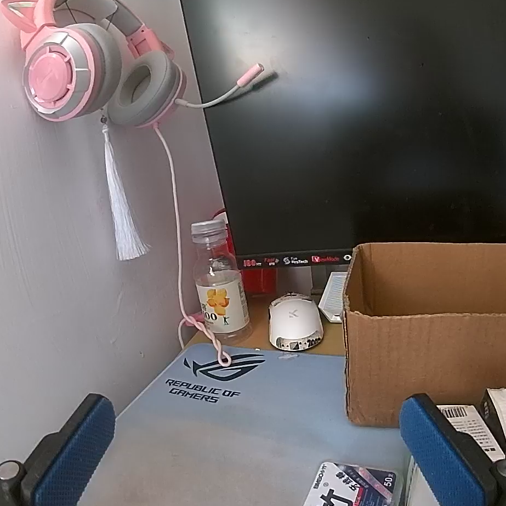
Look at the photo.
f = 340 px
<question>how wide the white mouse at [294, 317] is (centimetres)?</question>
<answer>approximately 6.0 cm</answer>
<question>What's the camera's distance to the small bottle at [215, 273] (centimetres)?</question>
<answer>approximately 38.6 cm</answer>
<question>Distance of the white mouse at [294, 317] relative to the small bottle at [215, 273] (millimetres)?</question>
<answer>approximately 104 mm</answer>
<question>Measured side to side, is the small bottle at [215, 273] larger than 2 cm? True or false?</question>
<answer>true</answer>
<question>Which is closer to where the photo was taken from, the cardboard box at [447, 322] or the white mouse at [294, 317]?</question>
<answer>the cardboard box</answer>
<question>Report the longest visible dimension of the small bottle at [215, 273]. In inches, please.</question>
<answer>approximately 5.8 in</answer>
